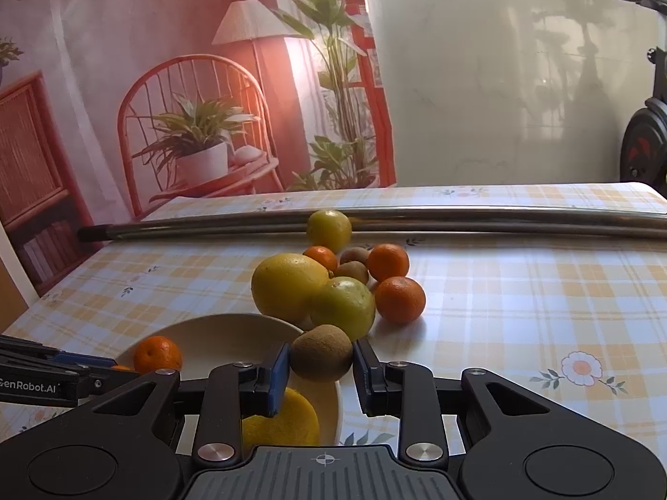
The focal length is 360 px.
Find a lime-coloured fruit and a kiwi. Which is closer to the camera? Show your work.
Lime-coloured fruit: pixel (343, 303), depth ≈ 23.9 cm
Kiwi: pixel (322, 352), depth ≈ 13.1 cm
Comparison: 13.1 < 23.9
Closer to the camera: kiwi
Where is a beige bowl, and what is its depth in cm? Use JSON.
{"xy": [209, 341], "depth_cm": 26.6}
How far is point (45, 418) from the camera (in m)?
0.23
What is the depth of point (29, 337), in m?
0.35
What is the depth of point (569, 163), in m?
1.15
